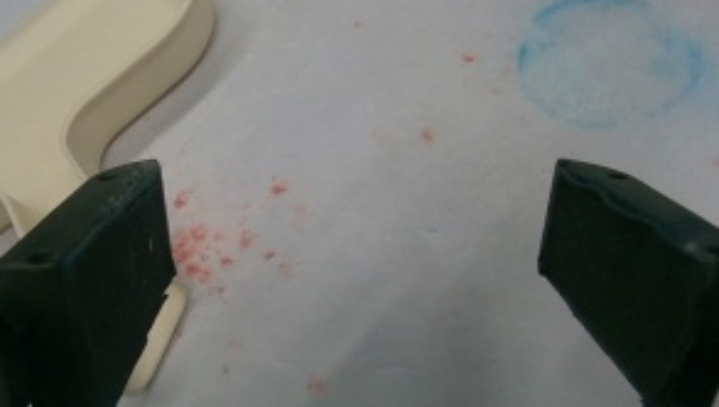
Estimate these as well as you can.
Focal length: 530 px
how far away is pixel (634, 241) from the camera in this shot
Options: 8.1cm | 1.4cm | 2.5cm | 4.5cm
8.1cm
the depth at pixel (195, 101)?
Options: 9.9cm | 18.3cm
18.3cm
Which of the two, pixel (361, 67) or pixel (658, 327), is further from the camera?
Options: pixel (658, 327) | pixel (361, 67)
pixel (361, 67)
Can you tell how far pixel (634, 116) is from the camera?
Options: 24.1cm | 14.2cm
14.2cm
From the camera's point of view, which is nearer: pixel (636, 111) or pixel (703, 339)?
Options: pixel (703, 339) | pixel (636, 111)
pixel (703, 339)
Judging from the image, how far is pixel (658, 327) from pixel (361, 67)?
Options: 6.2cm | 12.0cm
12.0cm
